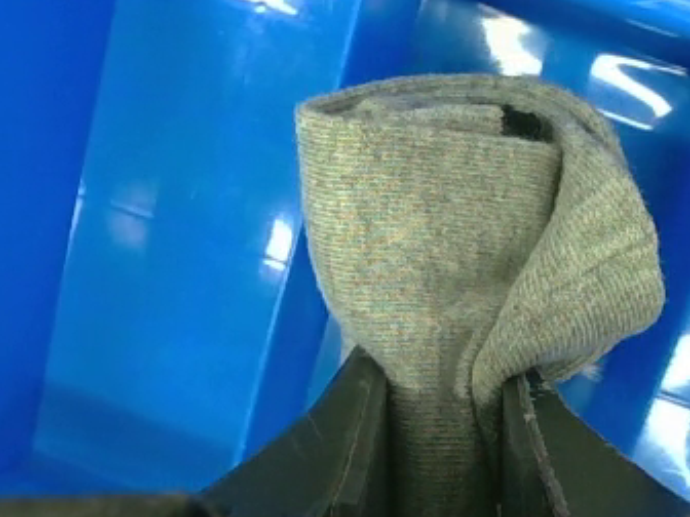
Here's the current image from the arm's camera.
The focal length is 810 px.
### If you measured from the camera, would the spot at [249, 438] or the spot at [413, 204] be closer?
a. the spot at [413, 204] b. the spot at [249, 438]
a

### What's the z-distance of the spot at [360, 206] from the camera?
a. 2.9 inches b. 1.7 inches c. 8.1 inches d. 4.9 inches
d

### Guess how far the spot at [522, 62] is from the lens.
a. 8.1 inches b. 4.5 inches
a

### Estimate depth: the spot at [124, 269].
a. 4.5 inches b. 3.0 inches c. 6.7 inches d. 9.9 inches
d

### From the camera, how far is the spot at [477, 81]?
a. 2.7 inches b. 1.4 inches c. 5.4 inches
c

### What's the spatial distance between the spot at [249, 438] and the spot at [124, 269]?
a. 3.1 inches b. 6.1 inches
a

